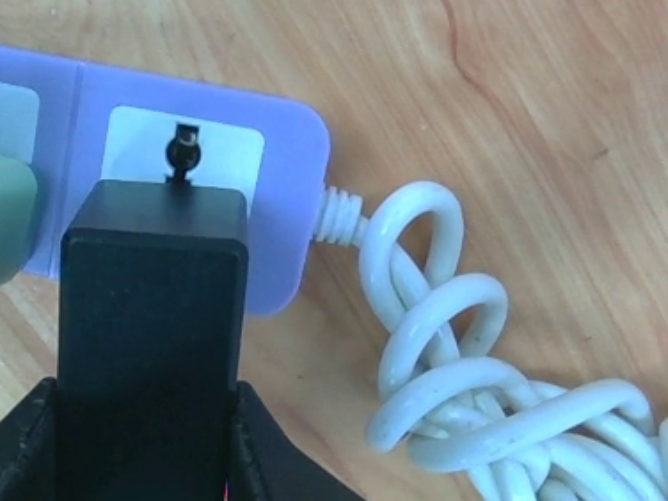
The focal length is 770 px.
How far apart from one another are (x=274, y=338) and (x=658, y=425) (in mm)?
109

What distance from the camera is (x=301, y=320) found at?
0.21m

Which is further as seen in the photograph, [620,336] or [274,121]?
[620,336]

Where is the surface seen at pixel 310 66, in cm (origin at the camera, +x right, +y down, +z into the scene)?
(-0.7, -4.5, 19.4)

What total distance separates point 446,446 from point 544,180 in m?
0.07

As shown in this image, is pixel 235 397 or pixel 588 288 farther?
pixel 588 288

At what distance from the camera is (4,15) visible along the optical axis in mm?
181

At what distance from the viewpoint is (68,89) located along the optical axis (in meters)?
0.16

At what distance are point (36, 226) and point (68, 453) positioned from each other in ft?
0.19

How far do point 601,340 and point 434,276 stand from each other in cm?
5.2

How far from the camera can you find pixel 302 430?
218mm

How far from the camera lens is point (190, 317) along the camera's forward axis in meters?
0.12

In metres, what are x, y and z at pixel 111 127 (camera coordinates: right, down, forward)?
(-0.048, -0.027, 0.159)

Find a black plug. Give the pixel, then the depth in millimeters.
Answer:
[151, 336], 119 millimeters

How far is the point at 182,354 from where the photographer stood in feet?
0.40

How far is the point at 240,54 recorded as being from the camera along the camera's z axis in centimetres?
19.1

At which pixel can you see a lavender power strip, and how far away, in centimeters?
[71,96], 15.8 centimeters

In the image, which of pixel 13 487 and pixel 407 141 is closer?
pixel 13 487

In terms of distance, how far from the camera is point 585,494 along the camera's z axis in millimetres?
201
